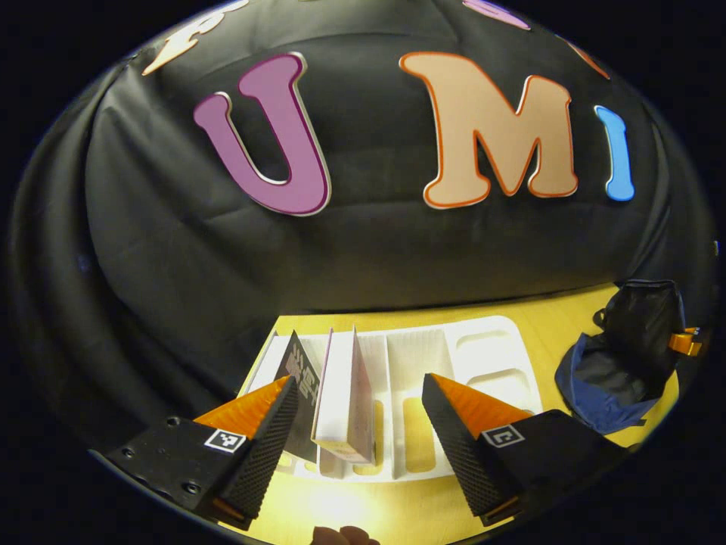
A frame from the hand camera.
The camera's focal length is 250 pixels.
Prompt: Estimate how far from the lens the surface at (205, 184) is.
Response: Roughly 33.3 centimeters from the viewpoint.

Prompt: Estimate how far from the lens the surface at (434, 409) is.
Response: Roughly 11.9 centimeters from the viewpoint.

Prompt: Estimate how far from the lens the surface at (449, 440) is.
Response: Roughly 8.4 centimeters from the viewpoint.

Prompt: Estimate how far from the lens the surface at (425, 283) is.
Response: Roughly 46.6 centimeters from the viewpoint.

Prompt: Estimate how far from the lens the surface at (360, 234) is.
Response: Roughly 39.9 centimeters from the viewpoint.

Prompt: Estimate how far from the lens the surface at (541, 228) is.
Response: Roughly 36.2 centimeters from the viewpoint.

